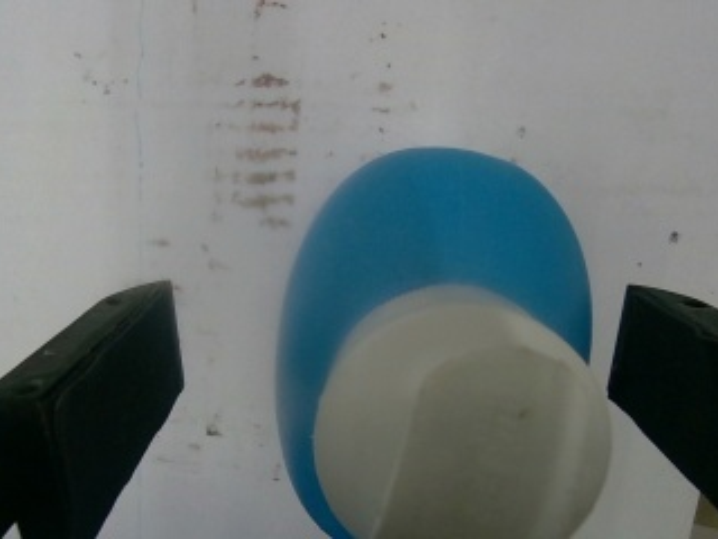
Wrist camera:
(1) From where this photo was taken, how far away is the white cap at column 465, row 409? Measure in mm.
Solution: 44 millimetres or so.
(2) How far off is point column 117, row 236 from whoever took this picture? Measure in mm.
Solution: The camera is 242 millimetres from point column 117, row 236.
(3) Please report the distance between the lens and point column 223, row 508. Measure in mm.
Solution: Approximately 265 millimetres.
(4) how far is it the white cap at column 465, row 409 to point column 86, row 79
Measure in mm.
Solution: Somewhere around 254 millimetres.
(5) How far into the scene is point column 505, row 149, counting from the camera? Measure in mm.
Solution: The depth is 230 millimetres.
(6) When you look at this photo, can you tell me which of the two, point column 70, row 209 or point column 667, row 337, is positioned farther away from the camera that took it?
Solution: It would be point column 70, row 209.
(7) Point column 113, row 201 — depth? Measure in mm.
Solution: It's about 239 millimetres away.
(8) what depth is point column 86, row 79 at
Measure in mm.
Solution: About 229 millimetres.
